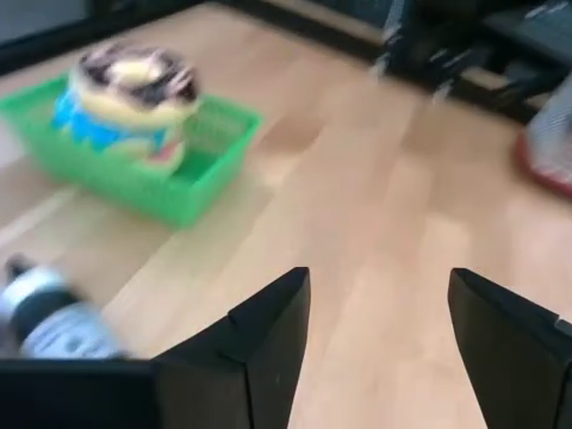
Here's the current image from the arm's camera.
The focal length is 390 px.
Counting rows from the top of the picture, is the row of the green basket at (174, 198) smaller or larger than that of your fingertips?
smaller
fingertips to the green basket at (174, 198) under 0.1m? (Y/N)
N
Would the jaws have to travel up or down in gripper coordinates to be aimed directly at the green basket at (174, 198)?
down
